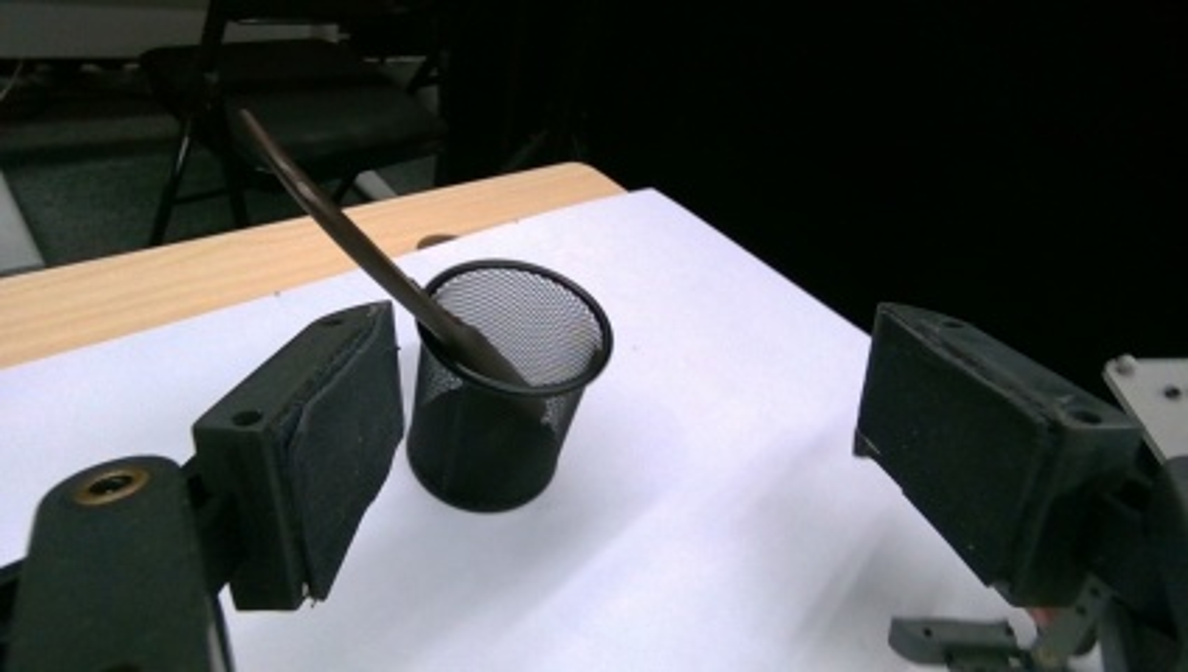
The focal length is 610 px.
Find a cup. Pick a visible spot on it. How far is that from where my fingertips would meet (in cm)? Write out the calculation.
Where the fingertips would meet: pixel (647, 347), depth ≈ 11.2 cm
Cup: pixel (488, 427), depth ≈ 26.8 cm
Forward = object depth − fingertip depth = 26.8 − 11.2 = 15.6 cm
Right of the fingertips ≈ -5.6 cm
Down from the fingertips ≈ 3.8 cm
Total distance = √(forward² + right² + down²) = √(15.6² + (-5.6)² + 3.8²) = 17.0 cm
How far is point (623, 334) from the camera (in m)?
0.450
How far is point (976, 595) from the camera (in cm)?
36.1
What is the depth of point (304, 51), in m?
1.160
